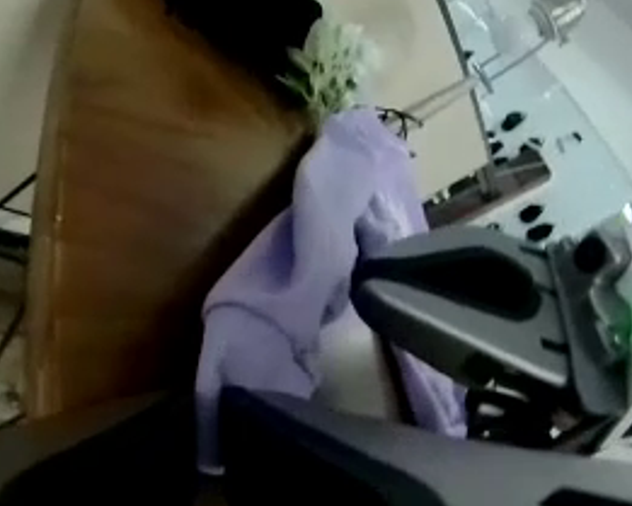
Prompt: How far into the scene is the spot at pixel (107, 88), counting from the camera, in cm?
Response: 14.5 cm

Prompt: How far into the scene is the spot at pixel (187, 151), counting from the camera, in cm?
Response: 18.4 cm

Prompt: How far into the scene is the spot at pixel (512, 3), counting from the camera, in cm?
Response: 353.5 cm

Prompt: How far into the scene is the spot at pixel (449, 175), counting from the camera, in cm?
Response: 116.2 cm

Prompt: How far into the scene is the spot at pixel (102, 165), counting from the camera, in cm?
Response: 12.6 cm

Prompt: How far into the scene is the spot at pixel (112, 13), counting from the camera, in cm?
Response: 17.3 cm

